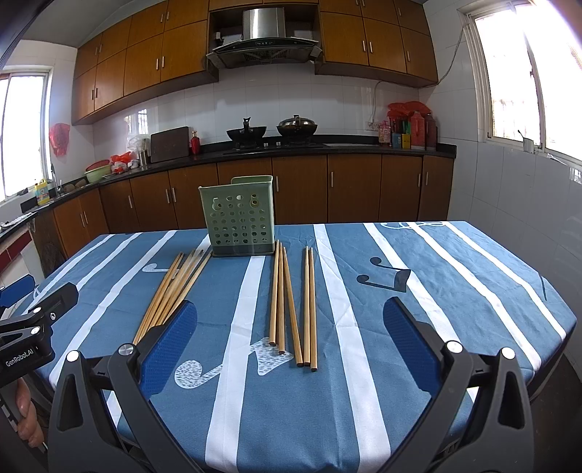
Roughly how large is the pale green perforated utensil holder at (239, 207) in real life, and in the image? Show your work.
Actual size ≈ 15.8 cm
Opposite edges: (235, 177), (238, 255)
Size in pixels = √((238 − 235)² + (255 − 177)²) = 78 px
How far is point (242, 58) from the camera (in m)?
1.426
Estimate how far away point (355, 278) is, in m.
0.358
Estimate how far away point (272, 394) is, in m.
0.183
